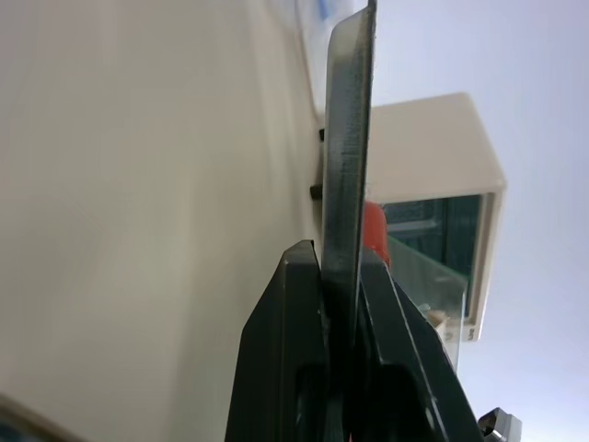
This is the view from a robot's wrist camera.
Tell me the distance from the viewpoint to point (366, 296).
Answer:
6.5 cm.
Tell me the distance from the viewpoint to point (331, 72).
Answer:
6.5 cm.
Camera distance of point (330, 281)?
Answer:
6.7 cm.
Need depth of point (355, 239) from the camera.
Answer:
6.1 cm.
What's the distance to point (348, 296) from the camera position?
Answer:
6.4 cm.
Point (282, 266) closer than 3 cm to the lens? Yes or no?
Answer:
No.
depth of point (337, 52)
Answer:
6.3 cm.
